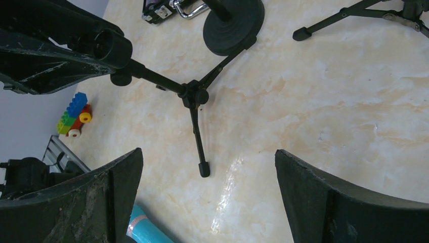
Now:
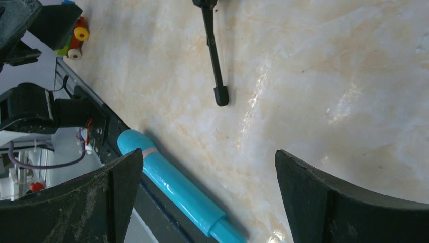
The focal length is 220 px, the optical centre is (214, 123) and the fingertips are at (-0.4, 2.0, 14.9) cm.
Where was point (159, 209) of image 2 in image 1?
out of view
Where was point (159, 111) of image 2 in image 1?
[151, 183]
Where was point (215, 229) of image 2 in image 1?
out of view
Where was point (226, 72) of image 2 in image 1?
[208, 151]
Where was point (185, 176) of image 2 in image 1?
[172, 240]
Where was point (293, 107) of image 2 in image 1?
[255, 176]
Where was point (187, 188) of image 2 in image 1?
out of view
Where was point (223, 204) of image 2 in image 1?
out of view
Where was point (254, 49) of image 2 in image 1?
[227, 136]
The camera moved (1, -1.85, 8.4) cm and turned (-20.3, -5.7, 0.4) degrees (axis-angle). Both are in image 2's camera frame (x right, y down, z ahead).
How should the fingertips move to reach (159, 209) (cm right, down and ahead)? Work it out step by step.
In image 1: out of view, so can't triangulate
Depth by eye ≈ 33.0 cm
Right of the camera ≈ -8.4 cm
Down from the camera ≈ 13.1 cm
Offset = (right, down, depth) − fingertips = (-8.4, 13.1, 33.0) − (-0.4, 2.0, 14.9) = (-8.0, 11.1, 18.1) cm
If I closed now, would that point be between the fingertips? no
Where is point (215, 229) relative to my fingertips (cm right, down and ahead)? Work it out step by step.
In image 1: out of view, so can't triangulate
Depth by eye ≈ 23.1 cm
Right of the camera = (x − centre x) × depth / focal length = (215 − 214) × 23.1 / 220 = 0.1 cm
Down from the camera = (y − centre y) × depth / focal length = (229 − 123) × 23.1 / 220 = 11.1 cm
Offset = (right, down, depth) − fingertips = (0.1, 11.1, 23.1) − (-0.4, 2.0, 14.9) = (0.5, 9.1, 8.2) cm
If I closed now, would that point be between the fingertips? no
